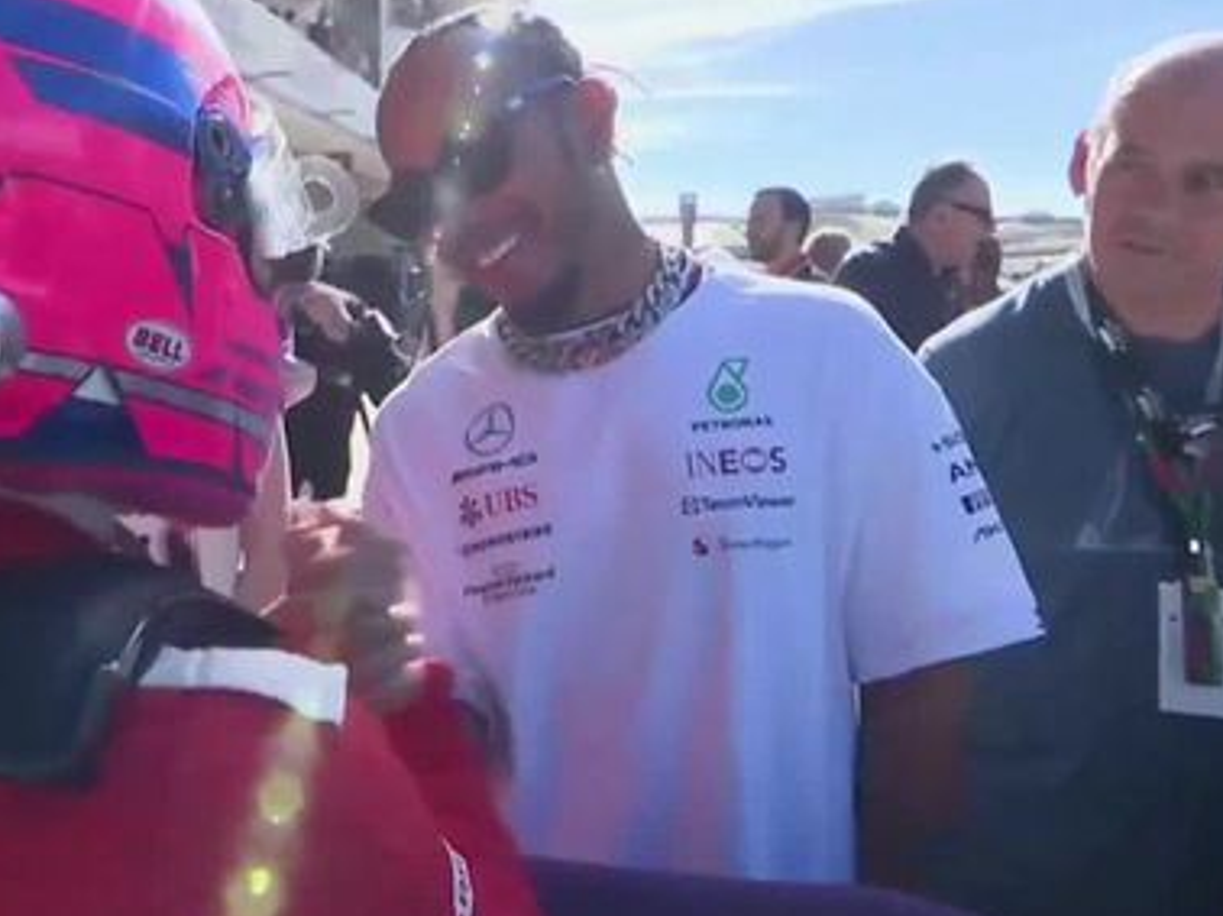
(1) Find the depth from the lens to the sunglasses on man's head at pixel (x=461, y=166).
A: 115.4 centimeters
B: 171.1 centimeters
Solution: A
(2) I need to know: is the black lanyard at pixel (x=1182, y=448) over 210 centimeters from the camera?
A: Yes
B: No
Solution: B
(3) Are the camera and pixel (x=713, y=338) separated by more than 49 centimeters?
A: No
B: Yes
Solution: B
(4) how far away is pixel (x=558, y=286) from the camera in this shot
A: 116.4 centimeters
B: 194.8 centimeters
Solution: A
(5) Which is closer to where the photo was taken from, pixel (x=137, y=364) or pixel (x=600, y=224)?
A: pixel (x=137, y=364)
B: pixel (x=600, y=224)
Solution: A
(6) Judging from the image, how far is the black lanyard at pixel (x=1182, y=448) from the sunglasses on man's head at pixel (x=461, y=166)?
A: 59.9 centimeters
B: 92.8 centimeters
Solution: A
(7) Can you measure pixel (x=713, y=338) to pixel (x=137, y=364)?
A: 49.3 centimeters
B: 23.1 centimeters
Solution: A
